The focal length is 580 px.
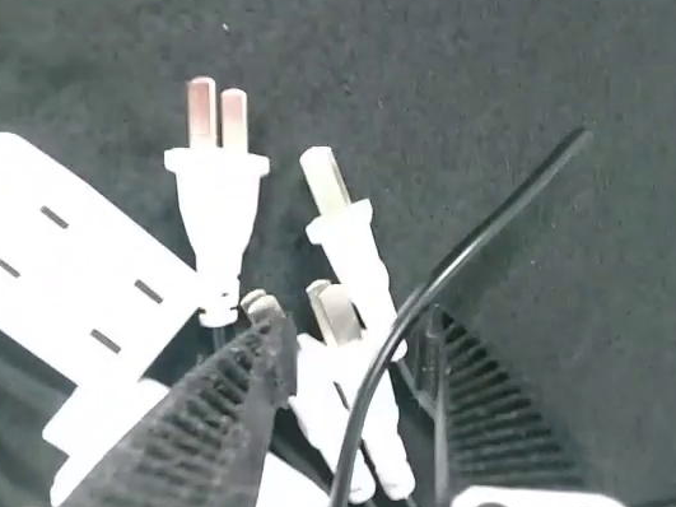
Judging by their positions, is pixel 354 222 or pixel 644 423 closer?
pixel 354 222

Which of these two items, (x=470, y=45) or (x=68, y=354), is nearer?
(x=68, y=354)

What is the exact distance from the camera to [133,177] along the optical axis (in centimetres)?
13.7

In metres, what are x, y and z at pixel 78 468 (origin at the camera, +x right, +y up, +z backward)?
(-0.055, -0.046, -0.124)

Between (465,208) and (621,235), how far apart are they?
5.7cm

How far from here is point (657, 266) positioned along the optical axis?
7.42 inches

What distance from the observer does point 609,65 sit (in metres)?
0.192

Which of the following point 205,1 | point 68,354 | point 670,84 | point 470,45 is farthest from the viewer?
point 670,84

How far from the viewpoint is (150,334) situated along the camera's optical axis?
0.132 metres

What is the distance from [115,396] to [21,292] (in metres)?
0.030

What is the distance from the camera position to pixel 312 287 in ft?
0.477

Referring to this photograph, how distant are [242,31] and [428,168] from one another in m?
0.062

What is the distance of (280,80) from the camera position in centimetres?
15.2

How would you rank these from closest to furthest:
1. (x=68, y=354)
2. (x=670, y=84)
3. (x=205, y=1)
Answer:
1. (x=68, y=354)
2. (x=205, y=1)
3. (x=670, y=84)

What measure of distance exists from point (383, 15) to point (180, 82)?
2.43 inches

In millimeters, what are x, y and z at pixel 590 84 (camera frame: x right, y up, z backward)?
(82, 55, -188)

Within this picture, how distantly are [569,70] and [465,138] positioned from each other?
4.7cm

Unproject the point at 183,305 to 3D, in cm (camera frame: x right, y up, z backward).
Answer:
(-3.6, -1.2, -13.5)

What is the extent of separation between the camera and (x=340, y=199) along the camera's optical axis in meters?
0.146

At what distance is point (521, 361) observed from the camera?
169 millimetres

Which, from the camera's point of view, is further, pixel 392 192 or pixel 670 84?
pixel 670 84

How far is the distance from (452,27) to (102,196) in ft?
0.363

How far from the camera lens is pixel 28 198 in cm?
12.6
